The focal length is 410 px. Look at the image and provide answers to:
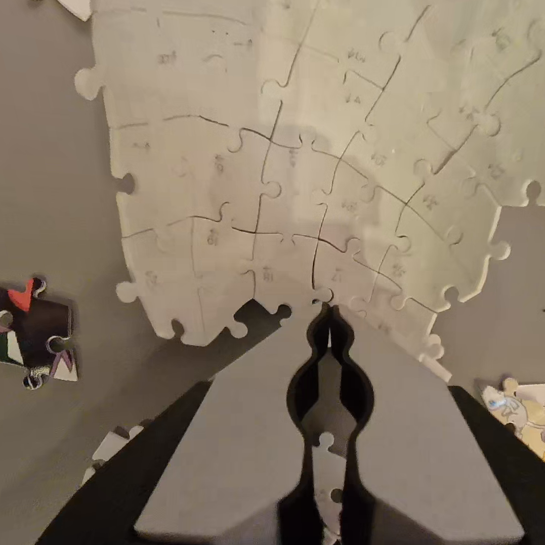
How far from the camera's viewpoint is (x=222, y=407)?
0.284 ft

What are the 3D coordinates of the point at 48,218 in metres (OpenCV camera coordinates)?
(-0.079, -0.017, 0.168)

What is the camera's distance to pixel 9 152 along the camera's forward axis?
0.17 m

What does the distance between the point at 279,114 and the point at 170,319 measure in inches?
2.74

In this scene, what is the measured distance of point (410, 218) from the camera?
0.449 ft

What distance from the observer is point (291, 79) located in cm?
12.7

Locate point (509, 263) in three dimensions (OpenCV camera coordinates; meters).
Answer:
(0.095, -0.003, 0.154)

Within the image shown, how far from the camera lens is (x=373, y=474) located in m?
0.07

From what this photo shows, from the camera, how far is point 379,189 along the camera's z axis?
0.455ft

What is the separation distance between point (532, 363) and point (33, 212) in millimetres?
197

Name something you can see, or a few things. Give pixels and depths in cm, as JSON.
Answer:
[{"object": "curved puzzle shell", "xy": [315, 99], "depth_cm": 13.0}]

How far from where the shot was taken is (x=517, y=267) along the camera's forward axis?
0.502 feet

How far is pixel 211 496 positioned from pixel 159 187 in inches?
3.53

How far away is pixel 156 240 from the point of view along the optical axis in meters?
0.13
